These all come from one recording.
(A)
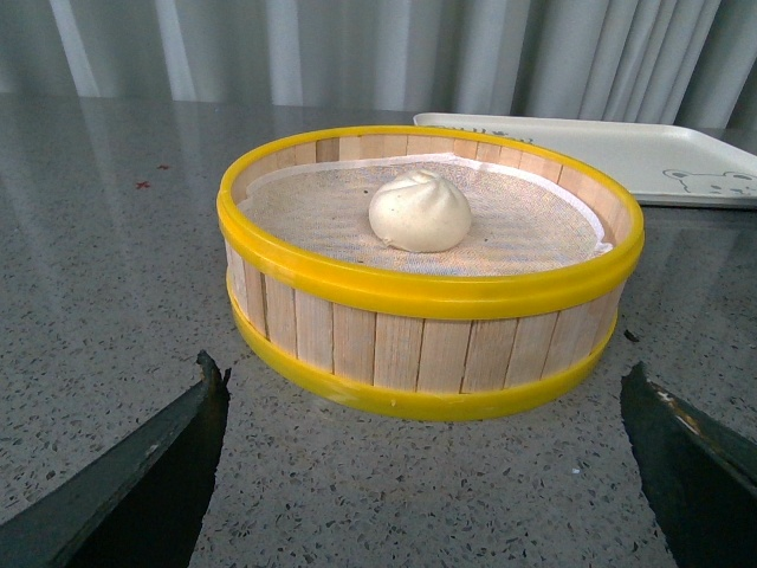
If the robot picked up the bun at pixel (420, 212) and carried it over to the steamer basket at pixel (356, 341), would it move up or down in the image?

down

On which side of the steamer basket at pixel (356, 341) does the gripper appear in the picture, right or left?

right

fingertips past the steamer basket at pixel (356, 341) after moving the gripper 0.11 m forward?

yes

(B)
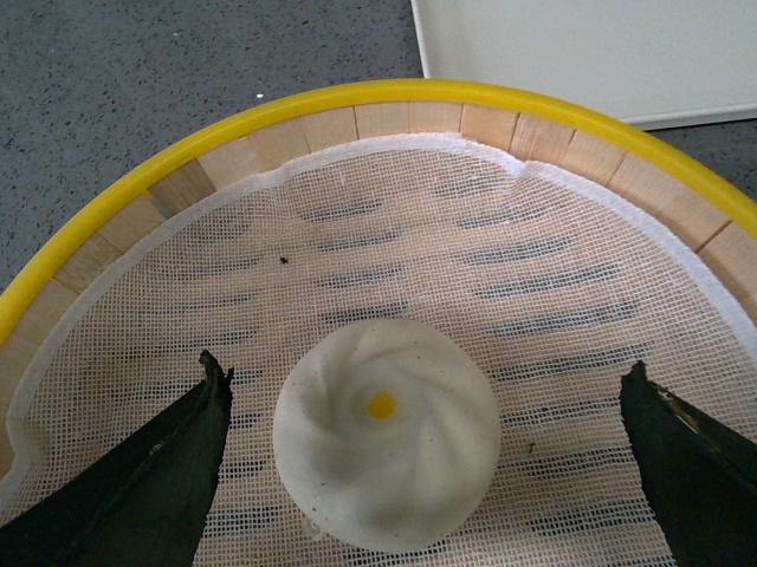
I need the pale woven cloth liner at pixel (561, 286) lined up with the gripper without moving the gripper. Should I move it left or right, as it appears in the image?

left

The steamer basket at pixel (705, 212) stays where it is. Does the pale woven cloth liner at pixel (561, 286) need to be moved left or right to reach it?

right

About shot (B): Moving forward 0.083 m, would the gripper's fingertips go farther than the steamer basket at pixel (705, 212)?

yes

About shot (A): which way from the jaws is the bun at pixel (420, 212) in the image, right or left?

right

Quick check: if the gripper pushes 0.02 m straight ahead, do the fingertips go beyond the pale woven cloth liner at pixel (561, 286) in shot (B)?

no

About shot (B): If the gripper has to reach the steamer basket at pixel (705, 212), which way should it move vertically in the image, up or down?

up

